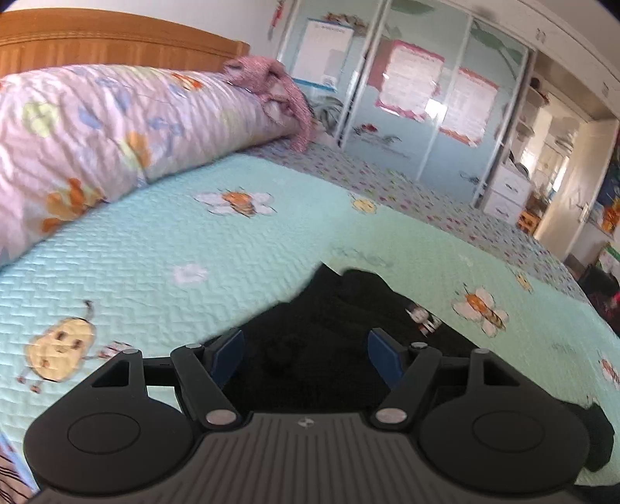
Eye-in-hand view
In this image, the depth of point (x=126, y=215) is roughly 0.441 m.
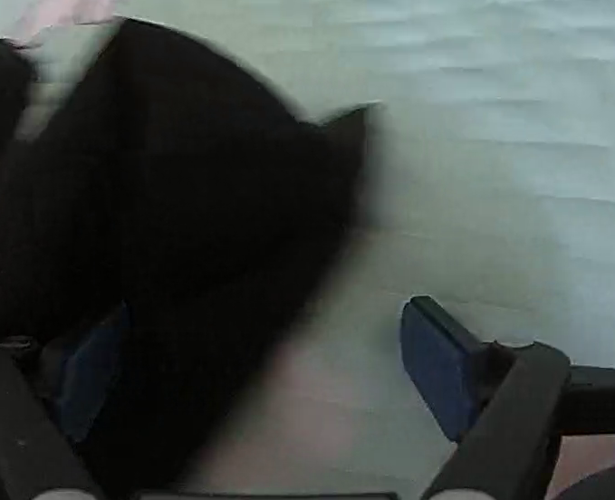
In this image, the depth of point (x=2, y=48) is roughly 0.297 m.
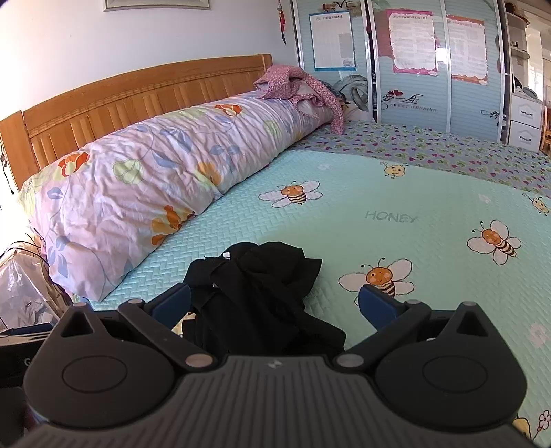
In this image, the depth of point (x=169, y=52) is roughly 1.074 m.
